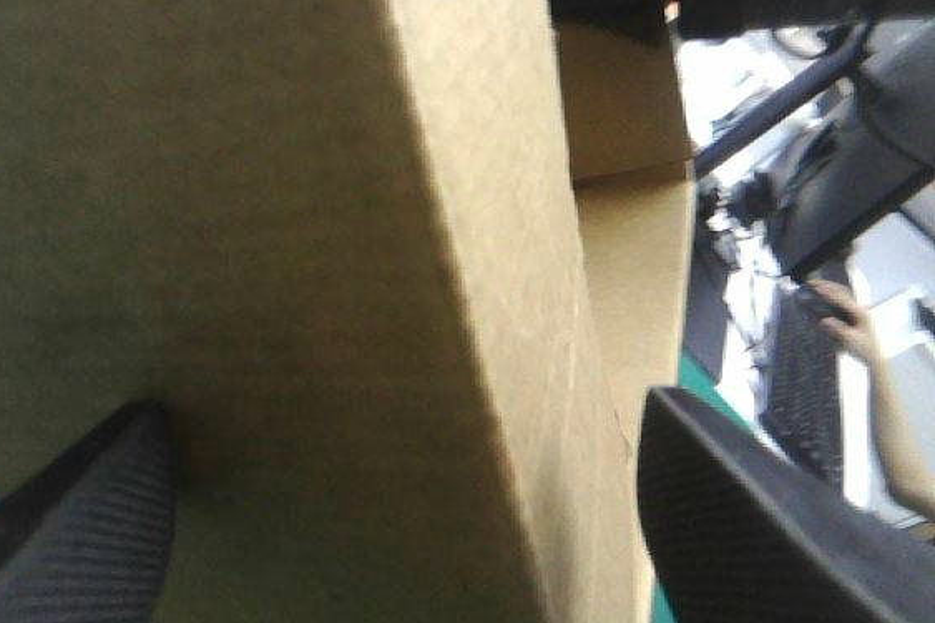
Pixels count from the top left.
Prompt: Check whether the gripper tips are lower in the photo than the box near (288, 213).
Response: yes

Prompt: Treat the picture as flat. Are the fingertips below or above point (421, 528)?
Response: above

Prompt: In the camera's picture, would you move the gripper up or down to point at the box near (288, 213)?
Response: up

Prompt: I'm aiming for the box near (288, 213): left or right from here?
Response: left

